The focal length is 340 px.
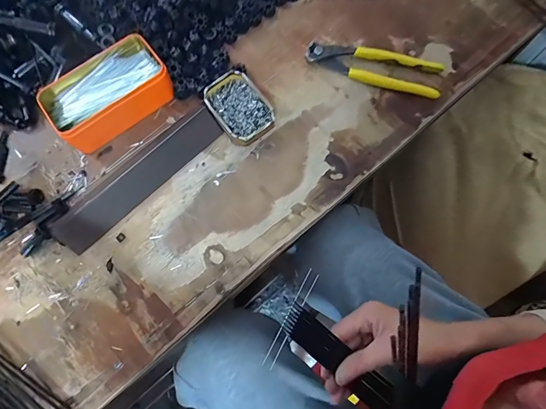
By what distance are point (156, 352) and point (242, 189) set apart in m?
0.197

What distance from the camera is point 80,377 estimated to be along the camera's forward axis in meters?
0.339

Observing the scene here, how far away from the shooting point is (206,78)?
0.411 metres

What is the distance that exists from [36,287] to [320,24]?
466 millimetres

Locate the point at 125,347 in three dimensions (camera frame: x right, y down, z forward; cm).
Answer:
(-15.5, 15.0, 34.8)

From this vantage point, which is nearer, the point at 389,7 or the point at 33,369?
the point at 33,369

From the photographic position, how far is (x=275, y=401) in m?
0.388

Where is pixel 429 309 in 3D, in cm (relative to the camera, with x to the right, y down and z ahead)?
(19.1, 12.9, 42.6)

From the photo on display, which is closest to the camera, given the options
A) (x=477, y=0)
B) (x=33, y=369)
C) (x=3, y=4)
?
(x=33, y=369)

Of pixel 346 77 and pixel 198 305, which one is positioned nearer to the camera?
pixel 198 305

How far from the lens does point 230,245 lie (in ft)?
1.231

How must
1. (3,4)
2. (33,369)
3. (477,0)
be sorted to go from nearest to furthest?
(33,369)
(3,4)
(477,0)

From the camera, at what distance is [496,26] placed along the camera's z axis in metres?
0.427

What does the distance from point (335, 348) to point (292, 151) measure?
220 millimetres

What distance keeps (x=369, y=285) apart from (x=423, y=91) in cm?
24.2

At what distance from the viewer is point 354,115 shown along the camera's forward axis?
1.358 ft

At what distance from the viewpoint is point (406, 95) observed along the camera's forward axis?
412mm

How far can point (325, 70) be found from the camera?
0.423m

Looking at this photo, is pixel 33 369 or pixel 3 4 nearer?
pixel 33 369

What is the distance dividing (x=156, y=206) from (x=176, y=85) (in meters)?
0.155

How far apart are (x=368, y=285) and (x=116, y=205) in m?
0.316

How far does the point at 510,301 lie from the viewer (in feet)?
3.002

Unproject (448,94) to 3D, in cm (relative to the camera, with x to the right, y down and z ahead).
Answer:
(21.1, -13.2, 41.4)
